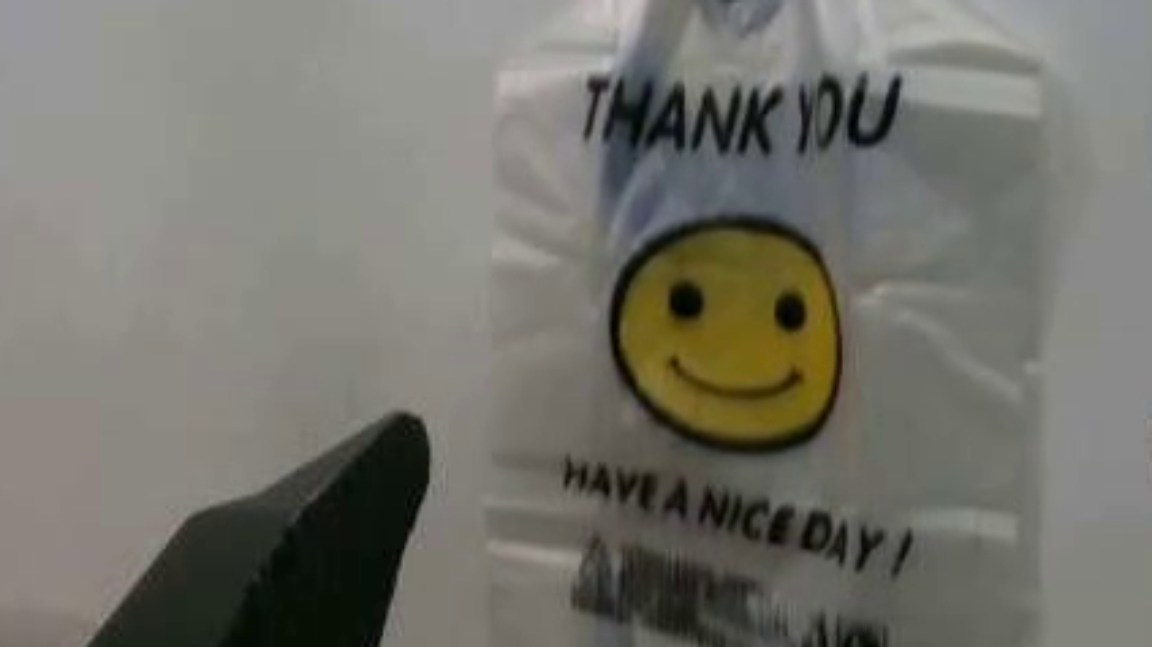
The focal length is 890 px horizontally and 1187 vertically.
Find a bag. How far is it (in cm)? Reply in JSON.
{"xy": [767, 526], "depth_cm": 44.0}
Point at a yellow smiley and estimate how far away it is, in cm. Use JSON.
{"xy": [724, 308], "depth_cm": 44.4}
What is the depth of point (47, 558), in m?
0.730
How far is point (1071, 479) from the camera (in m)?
0.390
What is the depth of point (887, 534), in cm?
41.3
